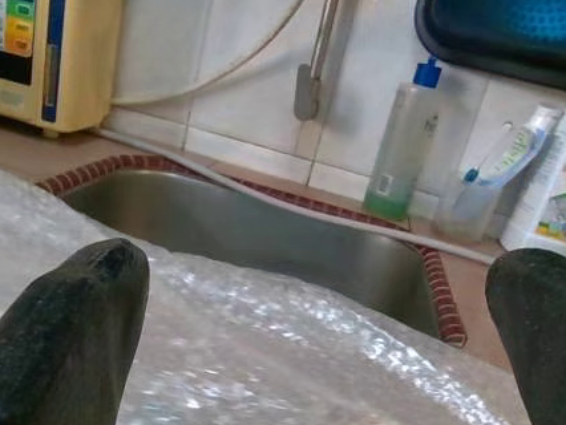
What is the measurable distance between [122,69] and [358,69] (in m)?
0.334

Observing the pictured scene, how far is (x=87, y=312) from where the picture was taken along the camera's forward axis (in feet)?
0.236

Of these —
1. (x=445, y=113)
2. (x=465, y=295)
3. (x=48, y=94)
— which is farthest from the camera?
(x=445, y=113)

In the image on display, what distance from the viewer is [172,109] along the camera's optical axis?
77.0 centimetres

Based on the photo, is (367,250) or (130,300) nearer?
(130,300)

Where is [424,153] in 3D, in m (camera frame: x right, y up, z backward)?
(0.178, 0.074, -0.681)

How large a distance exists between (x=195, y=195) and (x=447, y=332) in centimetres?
37.8

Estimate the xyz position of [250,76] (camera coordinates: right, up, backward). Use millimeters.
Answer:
(-46, 188, -744)

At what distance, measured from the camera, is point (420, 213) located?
0.753 metres

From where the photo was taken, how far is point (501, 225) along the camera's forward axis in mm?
704

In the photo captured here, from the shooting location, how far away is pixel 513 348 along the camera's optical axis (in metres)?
0.096

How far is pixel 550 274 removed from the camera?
87mm

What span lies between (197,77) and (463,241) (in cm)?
42.3

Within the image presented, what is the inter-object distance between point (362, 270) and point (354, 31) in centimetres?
31.2

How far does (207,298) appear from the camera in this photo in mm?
327

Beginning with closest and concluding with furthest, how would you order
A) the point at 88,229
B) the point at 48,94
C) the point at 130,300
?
the point at 130,300
the point at 88,229
the point at 48,94

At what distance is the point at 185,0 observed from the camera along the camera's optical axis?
0.732m

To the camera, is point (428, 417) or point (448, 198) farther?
point (448, 198)

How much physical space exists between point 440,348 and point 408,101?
0.396 m

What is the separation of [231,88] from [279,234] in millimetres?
221

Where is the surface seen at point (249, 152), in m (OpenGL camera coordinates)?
(-0.050, 0.086, -0.770)

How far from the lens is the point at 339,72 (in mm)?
723

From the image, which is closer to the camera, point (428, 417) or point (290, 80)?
point (428, 417)
